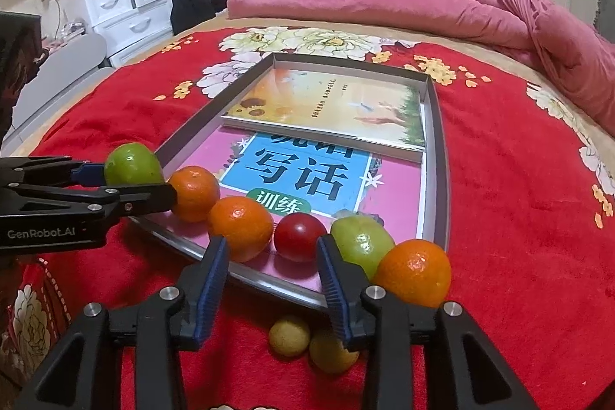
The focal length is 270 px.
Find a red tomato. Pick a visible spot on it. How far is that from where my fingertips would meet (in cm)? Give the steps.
Where the fingertips would meet: pixel (277, 246), depth ≈ 12.9 cm
Red tomato: pixel (295, 236), depth ≈ 14.5 cm
Ahead = object depth - fingertip depth = 14.5 - 12.9 = 1.6 cm
Right of the fingertips ≈ 1.0 cm
Down from the fingertips ≈ -0.1 cm
Straight-line distance = √(ahead² + right² + down²) = √(1.6² + 1.0² + (-0.1)²) = 1.9 cm
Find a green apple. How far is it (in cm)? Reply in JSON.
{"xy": [131, 164], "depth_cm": 15.5}
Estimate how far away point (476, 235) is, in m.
0.147
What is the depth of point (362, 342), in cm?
6.0
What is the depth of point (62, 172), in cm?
15.0
